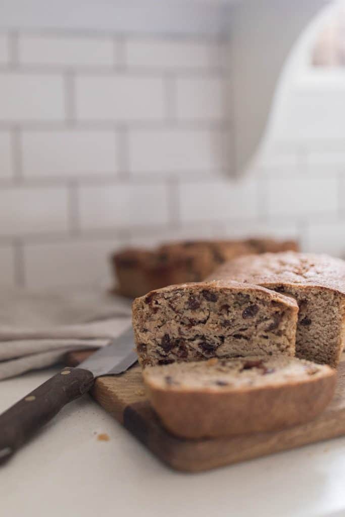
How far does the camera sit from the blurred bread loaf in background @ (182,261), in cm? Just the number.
75.4
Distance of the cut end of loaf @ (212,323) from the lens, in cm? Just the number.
53.4
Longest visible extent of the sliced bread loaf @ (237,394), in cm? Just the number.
10.7
